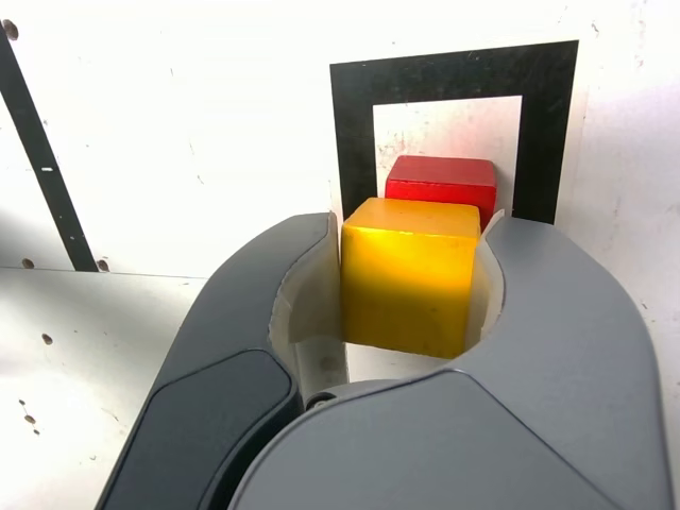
Input: Depth estimate for point (49, 485), please.
a. 26.7 cm
b. 42.2 cm
Output: b
Input: Which is further off, point (175, 136) or point (592, 375)?
a. point (175, 136)
b. point (592, 375)
Output: a
Input: the depth at point (565, 217)?
a. 18.3 cm
b. 10.9 cm
Output: a
